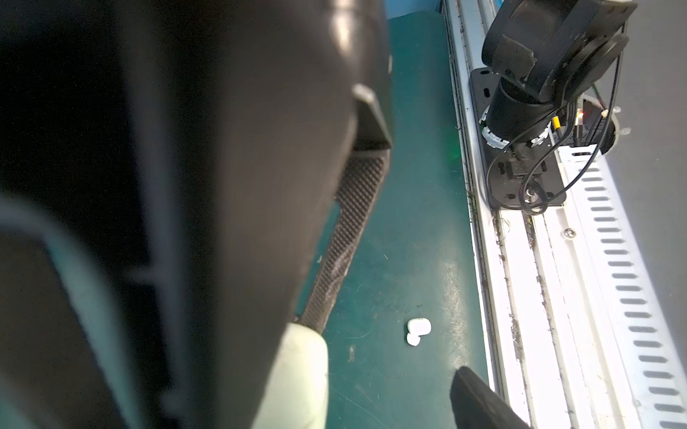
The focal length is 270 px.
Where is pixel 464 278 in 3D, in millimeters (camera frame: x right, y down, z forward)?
(124, 63, 283)

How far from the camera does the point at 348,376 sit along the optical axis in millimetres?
255

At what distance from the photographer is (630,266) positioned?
0.268 meters

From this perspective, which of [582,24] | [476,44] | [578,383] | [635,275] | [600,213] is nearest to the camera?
[582,24]

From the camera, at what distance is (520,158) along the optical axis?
31.5 cm

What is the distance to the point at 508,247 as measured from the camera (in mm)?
288

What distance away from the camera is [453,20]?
0.429 m

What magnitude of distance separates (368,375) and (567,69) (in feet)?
0.958

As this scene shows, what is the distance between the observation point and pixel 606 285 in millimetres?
263

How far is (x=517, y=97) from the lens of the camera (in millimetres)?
276

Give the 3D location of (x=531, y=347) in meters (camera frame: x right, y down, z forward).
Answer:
(0.169, 0.113, 0.248)

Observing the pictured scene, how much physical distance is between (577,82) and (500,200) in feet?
0.362

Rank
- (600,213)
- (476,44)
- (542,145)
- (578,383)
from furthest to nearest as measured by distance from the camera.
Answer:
(476,44) → (542,145) → (600,213) → (578,383)

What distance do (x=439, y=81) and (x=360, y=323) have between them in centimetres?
33.3

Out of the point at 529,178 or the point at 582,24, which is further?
the point at 529,178

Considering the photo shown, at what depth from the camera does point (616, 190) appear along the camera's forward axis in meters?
0.300

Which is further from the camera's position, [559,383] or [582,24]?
[559,383]

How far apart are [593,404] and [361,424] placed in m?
0.193

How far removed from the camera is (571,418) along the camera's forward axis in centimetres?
22.4

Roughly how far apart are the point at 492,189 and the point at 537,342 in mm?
144

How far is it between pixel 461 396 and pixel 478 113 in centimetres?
33.7

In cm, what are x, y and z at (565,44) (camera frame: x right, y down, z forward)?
(16.0, -11.5, 21.2)

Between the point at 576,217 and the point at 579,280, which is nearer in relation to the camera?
the point at 579,280
